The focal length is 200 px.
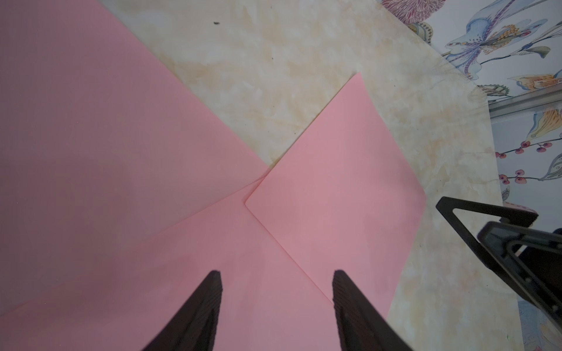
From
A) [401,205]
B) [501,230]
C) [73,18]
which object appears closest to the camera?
[73,18]

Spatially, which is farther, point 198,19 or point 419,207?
point 419,207

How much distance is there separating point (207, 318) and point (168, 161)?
8.1 centimetres

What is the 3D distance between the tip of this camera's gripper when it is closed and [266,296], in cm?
5.5

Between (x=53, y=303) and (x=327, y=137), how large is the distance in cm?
19.8

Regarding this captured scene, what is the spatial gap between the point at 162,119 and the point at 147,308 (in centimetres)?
9.9

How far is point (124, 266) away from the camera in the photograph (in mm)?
102

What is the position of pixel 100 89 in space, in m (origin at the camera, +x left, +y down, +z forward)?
(0.096, -0.041, 0.106)

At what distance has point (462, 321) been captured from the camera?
0.282 metres

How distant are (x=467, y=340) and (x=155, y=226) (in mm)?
432

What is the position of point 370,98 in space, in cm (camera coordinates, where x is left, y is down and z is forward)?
(-10.9, -8.0, 23.2)

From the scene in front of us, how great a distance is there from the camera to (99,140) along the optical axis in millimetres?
103

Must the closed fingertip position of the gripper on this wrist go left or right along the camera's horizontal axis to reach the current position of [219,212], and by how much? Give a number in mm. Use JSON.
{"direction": "left", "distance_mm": 39}

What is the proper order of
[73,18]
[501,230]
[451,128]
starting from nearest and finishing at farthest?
1. [73,18]
2. [501,230]
3. [451,128]

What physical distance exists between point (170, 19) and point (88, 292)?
153 millimetres

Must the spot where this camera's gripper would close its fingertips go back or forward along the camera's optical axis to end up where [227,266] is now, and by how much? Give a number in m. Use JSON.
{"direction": "forward", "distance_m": 0.033}

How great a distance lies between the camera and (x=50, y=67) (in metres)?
0.097

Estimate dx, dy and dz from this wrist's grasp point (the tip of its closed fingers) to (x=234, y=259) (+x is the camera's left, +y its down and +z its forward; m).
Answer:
(0.030, 0.005, 0.036)

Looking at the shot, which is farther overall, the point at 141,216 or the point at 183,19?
the point at 183,19

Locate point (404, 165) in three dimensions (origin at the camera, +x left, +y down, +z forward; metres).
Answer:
(-0.162, -0.006, 0.252)

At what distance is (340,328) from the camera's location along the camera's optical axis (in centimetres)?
8.6

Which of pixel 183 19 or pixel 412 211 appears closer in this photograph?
pixel 183 19

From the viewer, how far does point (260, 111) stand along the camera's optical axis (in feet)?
0.507

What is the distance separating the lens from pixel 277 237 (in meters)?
0.148

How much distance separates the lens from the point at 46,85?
0.095 m

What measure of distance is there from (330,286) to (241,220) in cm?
9.8

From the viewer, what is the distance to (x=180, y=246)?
4.57 inches
